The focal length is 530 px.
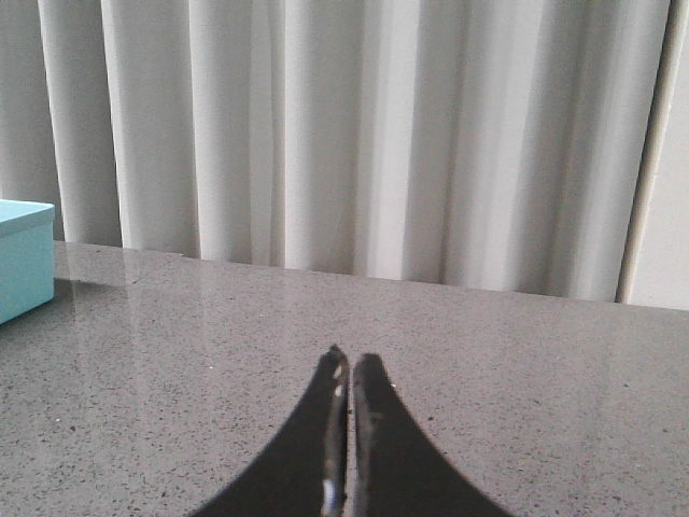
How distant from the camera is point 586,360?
490 millimetres

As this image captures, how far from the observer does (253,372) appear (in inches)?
17.61

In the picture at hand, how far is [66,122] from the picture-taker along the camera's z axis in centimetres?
73.5

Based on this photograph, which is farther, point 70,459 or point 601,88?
point 601,88

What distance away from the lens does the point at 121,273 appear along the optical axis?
668 mm

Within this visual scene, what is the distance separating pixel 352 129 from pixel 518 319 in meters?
0.306

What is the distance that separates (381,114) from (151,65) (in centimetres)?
31.6

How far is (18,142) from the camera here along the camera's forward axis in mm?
782

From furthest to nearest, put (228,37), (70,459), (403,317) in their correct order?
(228,37), (403,317), (70,459)

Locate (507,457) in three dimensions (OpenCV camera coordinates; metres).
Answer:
(0.106, 0.141, 0.356)

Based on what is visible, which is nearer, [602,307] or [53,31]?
[602,307]

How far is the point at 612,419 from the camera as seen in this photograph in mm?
403

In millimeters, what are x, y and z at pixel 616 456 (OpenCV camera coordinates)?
(182, 142, 362)

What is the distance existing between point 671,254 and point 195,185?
24.02 inches

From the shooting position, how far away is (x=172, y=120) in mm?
728

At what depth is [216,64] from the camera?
2.178 ft

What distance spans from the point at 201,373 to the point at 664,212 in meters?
0.513

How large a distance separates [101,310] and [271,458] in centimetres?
54.0

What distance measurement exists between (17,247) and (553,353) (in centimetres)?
52.0

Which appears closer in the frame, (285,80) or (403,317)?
(403,317)

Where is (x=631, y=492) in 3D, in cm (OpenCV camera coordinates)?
(17.5, 15.2, 32.9)

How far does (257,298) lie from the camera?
1.966 feet

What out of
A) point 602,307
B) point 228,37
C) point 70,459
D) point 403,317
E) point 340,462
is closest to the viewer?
point 340,462
